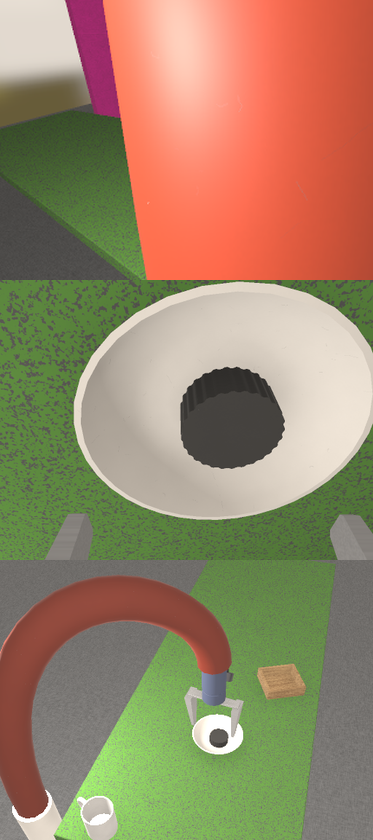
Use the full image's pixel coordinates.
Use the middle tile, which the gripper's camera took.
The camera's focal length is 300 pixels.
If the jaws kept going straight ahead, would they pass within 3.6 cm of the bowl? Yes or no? no
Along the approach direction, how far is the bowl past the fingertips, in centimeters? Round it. 6
